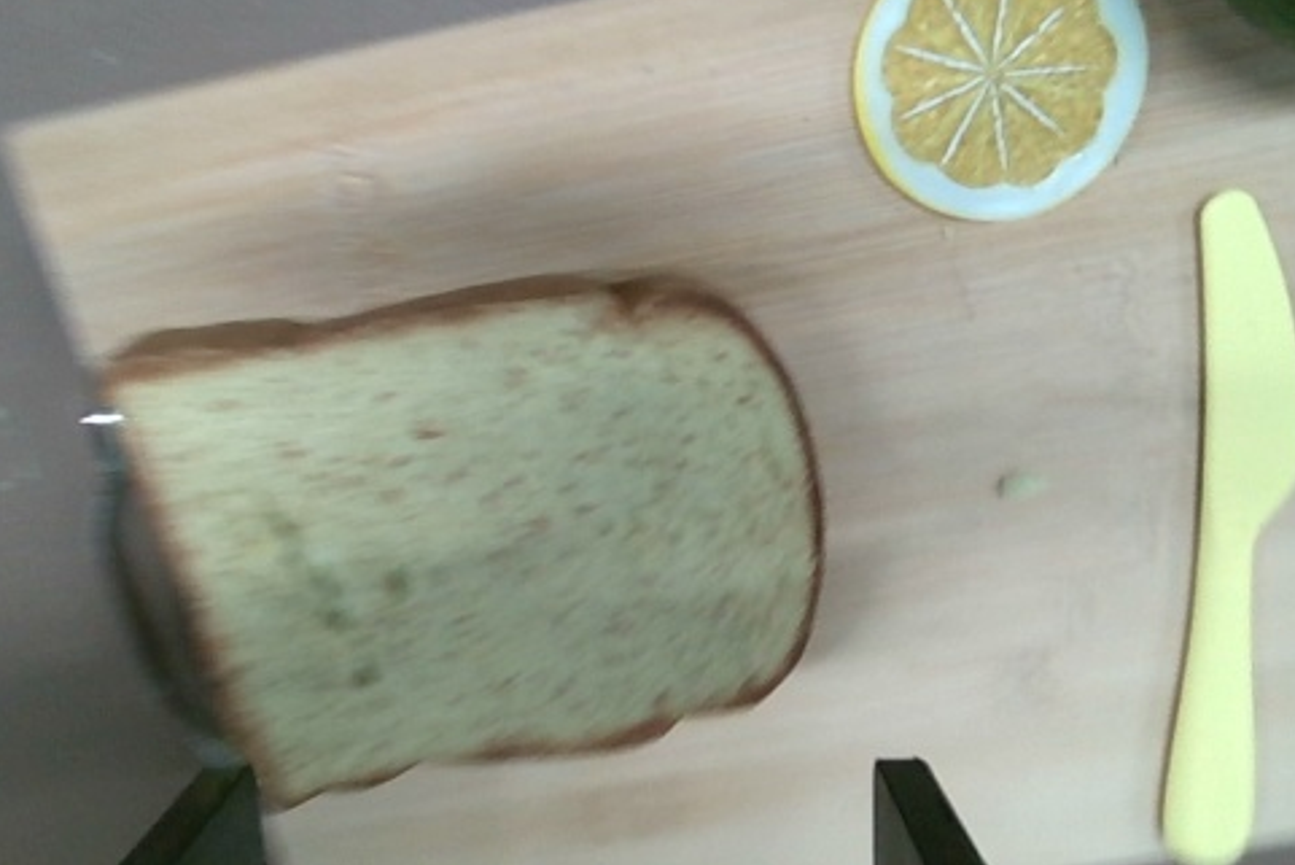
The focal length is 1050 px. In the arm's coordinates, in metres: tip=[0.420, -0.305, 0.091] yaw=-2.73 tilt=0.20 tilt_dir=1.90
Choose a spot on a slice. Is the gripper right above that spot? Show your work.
Slice: pixel (504, 521)
Where the gripper would land: (591, 563)
Offset right in the picture ~ -0.018 m
Offset up in the picture ~ 0.010 m
Picture right, in the arm's axes = (cos(yaw), sin(yaw)) = (cos(-2.73), sin(-2.73)) = (-0.916, -0.400)
Picture up, in the arm's axes = (-sin(yaw), cos(yaw)) = (0.400, -0.916)
Move = offset right * picture right + offset up * picture up = -0.018 * (-0.916, -0.400) + 0.010 * (0.400, -0.916) = (0.020, -0.002) m
Target = tip + move = (0.420, -0.305) + (0.020, -0.002) = (0.440, -0.307) m
Length of the move = sqrt(0.020**2 + (-0.002)**2) = 0.02010 m
Lined up (within 0.02 m)? 0.02010 >= 0.02, so no
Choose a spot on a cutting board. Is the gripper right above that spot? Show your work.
Cutting board: pixel (994, 378)
Where the gripper would land: (591, 563)
Offset right in the picture ~ 0.092 m
Offset up in the picture ~ 0.037 m
Picture right, in the arm's axes = (cos(yaw), sin(yaw)) = (cos(-2.73), sin(-2.73)) = (-0.916, -0.400)
Picture up, in the arm's axes = (-sin(yaw), cos(yaw)) = (0.400, -0.916)
Move = offset right * picture right + offset up * picture up = 0.092 * (-0.916, -0.400) + 0.037 * (0.400, -0.916) = (-0.069, -0.071) m
Target = tip + move = (0.420, -0.305) + (-0.069, -0.071) = (0.351, -0.376) m
Length of the move = sqrt((-0.069)**2 + (-0.071)**2) = 0.099 m
Lined up (within 0.02 m)? 0.099 >= 0.02, so no
